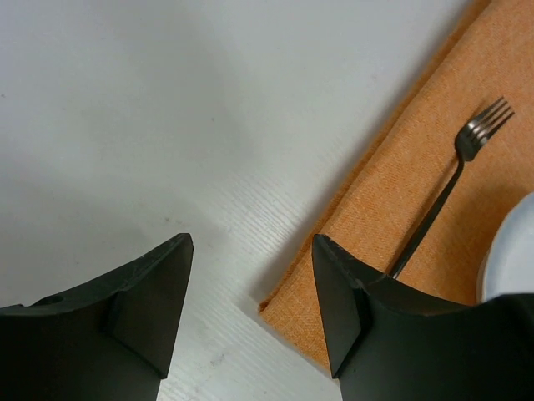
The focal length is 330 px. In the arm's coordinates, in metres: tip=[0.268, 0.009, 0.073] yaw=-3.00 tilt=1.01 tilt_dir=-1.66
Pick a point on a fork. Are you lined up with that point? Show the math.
Fork: at (472, 143)
Spot straight below the gripper: (224, 237)
Offset right in the image: about 0.204 m
Offset up in the image: about 0.075 m
Image right, in the arm's axes = (cos(yaw), sin(yaw)) = (cos(-3.00), sin(-3.00)) = (-0.990, -0.141)
Image up, in the arm's axes = (-sin(yaw), cos(yaw)) = (0.141, -0.990)
Move = offset right * image right + offset up * image up = 0.204 * (-0.990, -0.141) + 0.075 * (0.141, -0.990) = (-0.191, -0.103) m
Target = tip + move = (0.268, 0.009) + (-0.191, -0.103) = (0.077, -0.094) m
Distance to move = sqrt((-0.191)^2 + (-0.103)^2) = 0.217 m
Lined up (within 0.02 m)? 0.217 >= 0.02, so no
